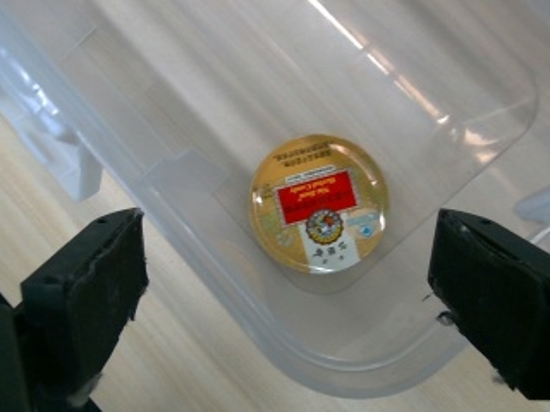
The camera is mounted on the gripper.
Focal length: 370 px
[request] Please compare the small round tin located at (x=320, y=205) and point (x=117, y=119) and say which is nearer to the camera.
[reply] That's the small round tin located at (x=320, y=205).
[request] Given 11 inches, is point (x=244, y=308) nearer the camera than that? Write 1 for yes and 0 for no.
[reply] 1
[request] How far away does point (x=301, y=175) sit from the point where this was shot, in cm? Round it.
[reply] Looks like 18 centimeters.
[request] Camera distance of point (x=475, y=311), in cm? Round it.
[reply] Roughly 8 centimeters.
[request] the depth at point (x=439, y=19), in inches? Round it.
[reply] Point (x=439, y=19) sits about 8 inches away.
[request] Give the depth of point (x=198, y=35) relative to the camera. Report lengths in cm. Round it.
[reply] Roughly 21 centimeters.
